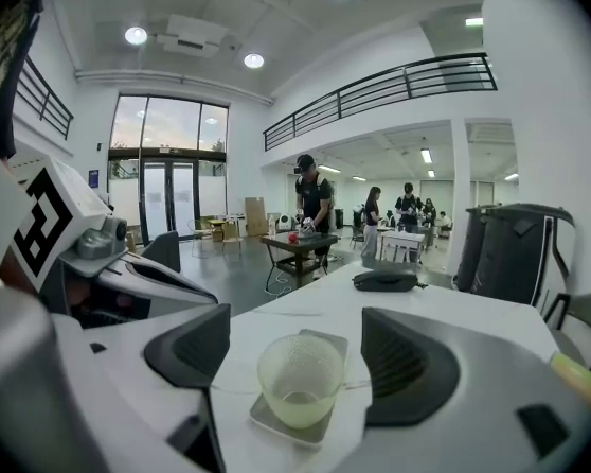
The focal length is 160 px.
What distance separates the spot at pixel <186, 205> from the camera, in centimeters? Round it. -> 418 centimeters
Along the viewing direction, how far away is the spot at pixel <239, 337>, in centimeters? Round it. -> 28 centimeters
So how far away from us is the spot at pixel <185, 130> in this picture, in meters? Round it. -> 3.69 meters
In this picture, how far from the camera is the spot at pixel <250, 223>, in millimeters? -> 5196 millimeters
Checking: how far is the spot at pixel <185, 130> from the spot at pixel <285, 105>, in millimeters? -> 3199 millimeters
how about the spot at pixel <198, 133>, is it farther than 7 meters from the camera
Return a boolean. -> false
